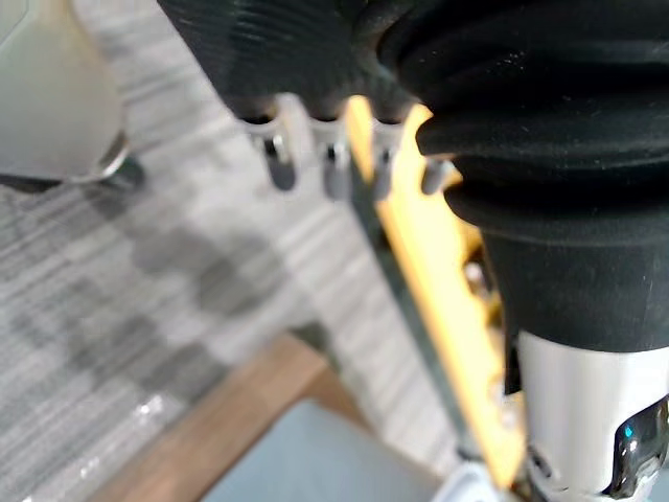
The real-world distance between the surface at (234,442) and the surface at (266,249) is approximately 32.5 cm.
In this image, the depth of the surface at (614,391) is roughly 7.9 cm.
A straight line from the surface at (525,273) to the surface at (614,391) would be 3.8 cm long.
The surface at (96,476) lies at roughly 49.2 cm from the camera.
